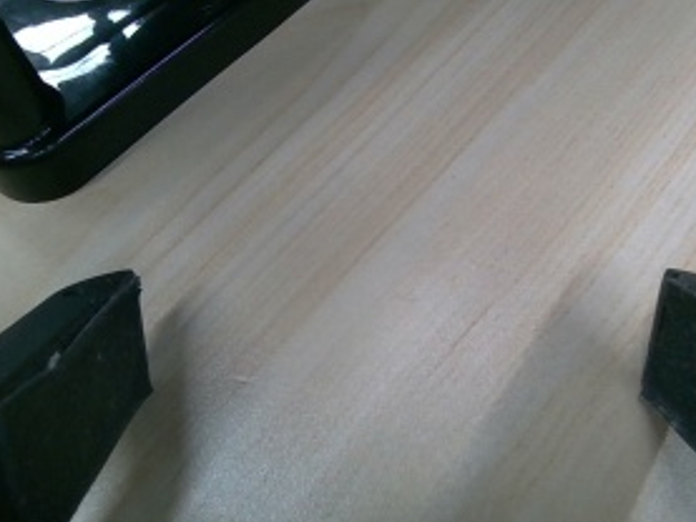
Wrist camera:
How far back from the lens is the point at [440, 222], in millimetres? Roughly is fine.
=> Its depth is about 114 millimetres.
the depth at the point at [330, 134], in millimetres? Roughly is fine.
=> It's about 124 millimetres away.
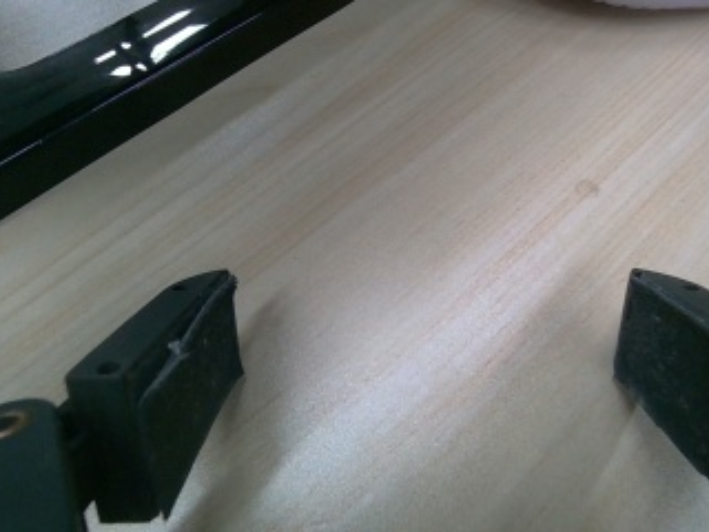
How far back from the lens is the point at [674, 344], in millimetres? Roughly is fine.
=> Its depth is about 72 millimetres.
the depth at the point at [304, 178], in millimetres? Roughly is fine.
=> It's about 126 millimetres away.
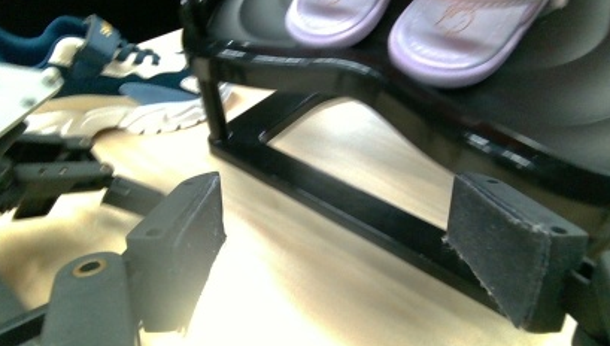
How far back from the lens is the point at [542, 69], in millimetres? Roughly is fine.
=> Its depth is about 143 millimetres.
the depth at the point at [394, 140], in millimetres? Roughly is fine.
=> It's about 285 millimetres away.
